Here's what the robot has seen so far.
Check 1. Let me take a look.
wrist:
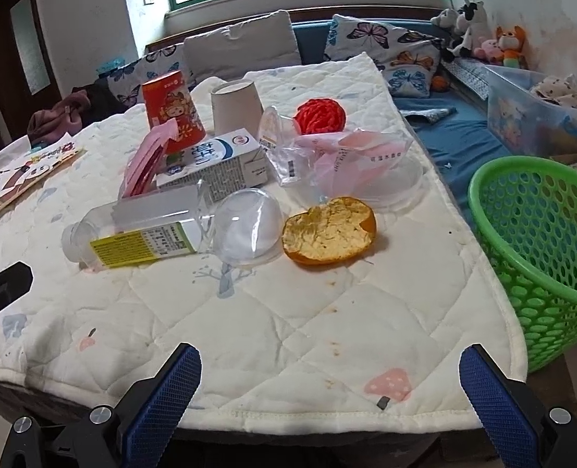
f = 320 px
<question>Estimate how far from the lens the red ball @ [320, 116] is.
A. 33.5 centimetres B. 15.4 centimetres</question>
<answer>A.</answer>
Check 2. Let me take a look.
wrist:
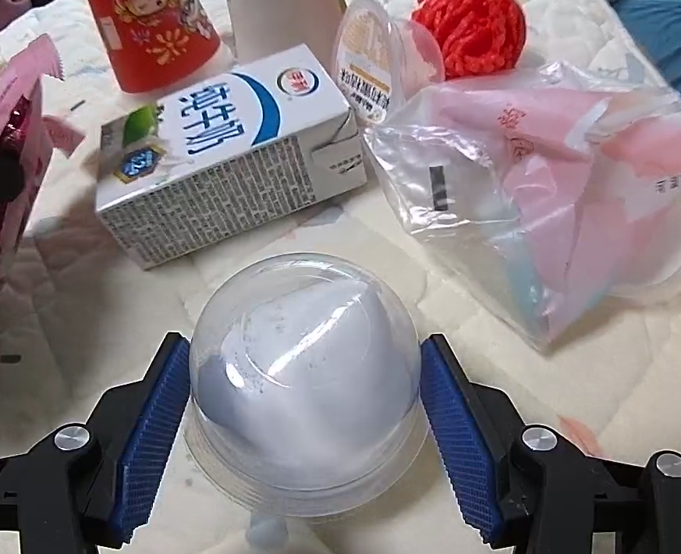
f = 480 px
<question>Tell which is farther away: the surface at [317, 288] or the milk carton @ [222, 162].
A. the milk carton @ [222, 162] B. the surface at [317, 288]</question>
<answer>A.</answer>
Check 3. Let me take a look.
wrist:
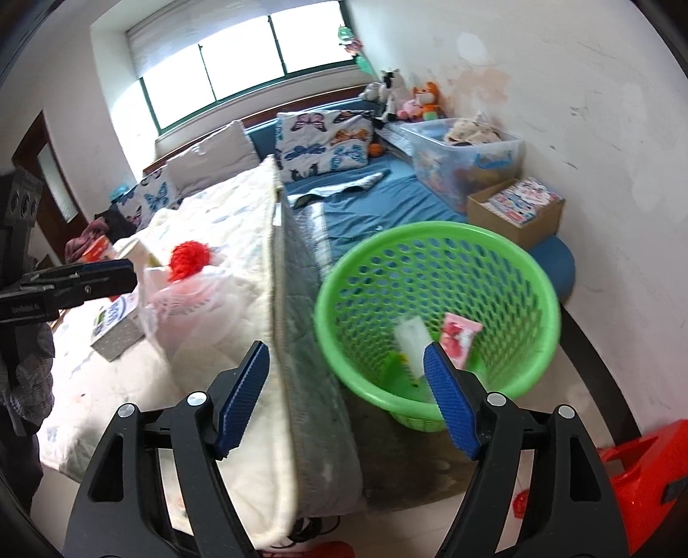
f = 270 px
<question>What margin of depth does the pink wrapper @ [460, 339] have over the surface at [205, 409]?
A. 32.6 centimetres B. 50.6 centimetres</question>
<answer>A.</answer>
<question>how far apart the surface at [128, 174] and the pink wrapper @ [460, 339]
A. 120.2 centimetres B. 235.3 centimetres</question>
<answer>B.</answer>
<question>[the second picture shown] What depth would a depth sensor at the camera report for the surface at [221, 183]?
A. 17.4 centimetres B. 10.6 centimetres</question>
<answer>A.</answer>
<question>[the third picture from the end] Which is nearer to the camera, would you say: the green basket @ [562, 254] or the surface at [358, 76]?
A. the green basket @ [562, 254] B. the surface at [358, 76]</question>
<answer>A.</answer>
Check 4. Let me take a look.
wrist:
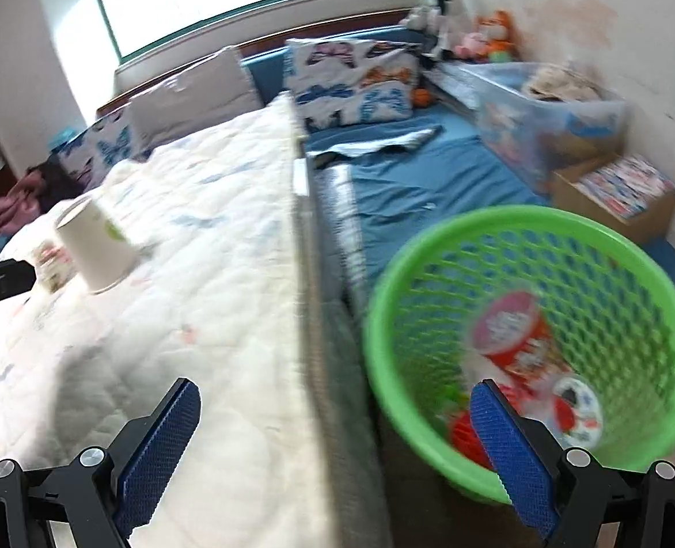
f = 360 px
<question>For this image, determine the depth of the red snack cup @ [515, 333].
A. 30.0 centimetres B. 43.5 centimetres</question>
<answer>A.</answer>
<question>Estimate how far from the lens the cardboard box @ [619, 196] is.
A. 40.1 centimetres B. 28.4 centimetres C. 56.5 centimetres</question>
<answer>C.</answer>
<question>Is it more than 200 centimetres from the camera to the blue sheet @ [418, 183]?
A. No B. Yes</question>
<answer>A.</answer>
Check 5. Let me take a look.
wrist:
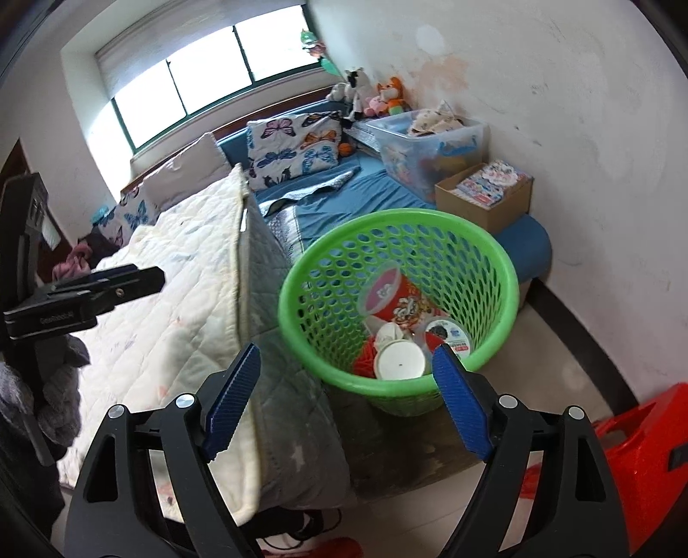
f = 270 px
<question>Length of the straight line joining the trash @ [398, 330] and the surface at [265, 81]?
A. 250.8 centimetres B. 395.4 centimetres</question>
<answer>A.</answer>
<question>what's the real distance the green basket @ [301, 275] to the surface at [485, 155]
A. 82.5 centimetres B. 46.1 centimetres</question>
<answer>A.</answer>
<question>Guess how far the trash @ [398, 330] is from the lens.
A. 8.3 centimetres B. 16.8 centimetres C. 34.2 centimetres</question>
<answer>C.</answer>
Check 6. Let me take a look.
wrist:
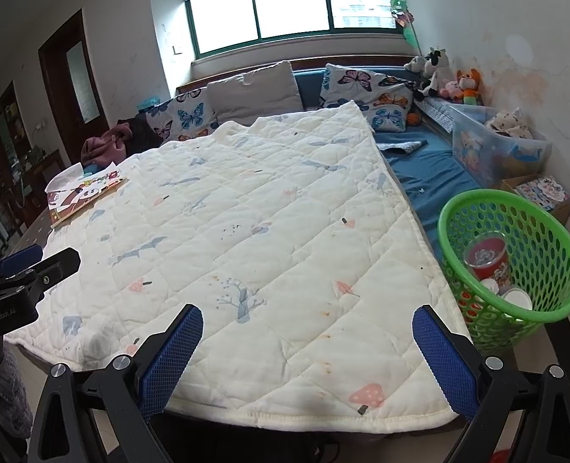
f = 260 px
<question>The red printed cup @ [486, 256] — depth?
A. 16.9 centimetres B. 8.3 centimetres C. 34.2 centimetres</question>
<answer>C.</answer>
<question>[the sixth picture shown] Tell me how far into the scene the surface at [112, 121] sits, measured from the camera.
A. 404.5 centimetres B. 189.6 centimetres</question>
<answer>B.</answer>
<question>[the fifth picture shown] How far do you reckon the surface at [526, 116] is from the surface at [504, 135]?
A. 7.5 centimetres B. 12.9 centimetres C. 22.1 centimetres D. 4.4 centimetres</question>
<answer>B.</answer>
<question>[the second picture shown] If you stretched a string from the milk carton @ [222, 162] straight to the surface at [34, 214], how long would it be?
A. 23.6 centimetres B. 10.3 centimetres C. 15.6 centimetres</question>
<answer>C.</answer>
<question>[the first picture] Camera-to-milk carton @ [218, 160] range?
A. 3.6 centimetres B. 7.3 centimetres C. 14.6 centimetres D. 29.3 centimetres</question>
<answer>D.</answer>
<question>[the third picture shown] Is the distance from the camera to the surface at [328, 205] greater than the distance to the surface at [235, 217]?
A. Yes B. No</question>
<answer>A.</answer>
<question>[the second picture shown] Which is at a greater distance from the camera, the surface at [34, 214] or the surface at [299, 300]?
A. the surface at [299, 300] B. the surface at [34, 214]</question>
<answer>B.</answer>
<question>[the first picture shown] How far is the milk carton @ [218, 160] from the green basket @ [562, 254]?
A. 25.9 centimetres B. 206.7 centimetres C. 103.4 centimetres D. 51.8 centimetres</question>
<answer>D.</answer>
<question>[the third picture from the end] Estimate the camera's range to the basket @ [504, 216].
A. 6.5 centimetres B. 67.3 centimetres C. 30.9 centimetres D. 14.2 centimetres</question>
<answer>C.</answer>
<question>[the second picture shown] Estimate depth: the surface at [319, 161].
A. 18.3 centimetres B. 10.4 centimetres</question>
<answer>A.</answer>
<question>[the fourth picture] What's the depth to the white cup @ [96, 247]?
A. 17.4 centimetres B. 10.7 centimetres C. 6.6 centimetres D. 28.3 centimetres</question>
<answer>D.</answer>
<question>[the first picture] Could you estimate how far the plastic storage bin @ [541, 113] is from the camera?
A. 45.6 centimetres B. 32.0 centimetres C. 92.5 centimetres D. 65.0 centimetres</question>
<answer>D.</answer>
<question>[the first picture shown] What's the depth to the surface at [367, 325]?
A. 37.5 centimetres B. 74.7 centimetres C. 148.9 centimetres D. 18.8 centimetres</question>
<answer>D.</answer>
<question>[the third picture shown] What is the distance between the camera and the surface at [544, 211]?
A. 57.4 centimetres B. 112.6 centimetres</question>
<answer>A.</answer>
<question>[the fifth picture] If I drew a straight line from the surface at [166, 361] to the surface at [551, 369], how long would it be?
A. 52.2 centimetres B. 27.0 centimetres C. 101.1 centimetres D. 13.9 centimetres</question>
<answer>C.</answer>
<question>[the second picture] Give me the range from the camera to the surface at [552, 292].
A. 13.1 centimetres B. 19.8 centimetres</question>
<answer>A.</answer>
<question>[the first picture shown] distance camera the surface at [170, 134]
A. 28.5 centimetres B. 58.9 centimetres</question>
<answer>A.</answer>
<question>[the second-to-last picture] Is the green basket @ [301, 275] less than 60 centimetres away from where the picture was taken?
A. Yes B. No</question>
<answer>A.</answer>
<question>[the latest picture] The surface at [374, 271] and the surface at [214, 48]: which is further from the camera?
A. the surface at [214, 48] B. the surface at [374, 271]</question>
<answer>A.</answer>
